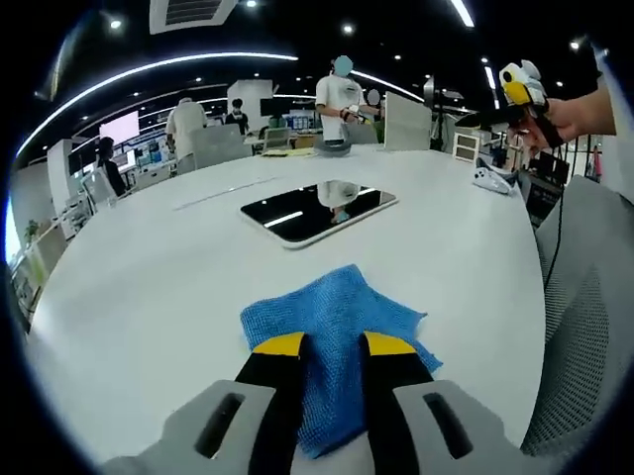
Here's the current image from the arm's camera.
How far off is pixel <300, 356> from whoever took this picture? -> Pixel <300, 356> sits 8.5 cm from the camera.
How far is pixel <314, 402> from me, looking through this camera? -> As far as I can tell, pixel <314, 402> is 8.1 cm from the camera.
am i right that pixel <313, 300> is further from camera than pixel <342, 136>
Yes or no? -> no
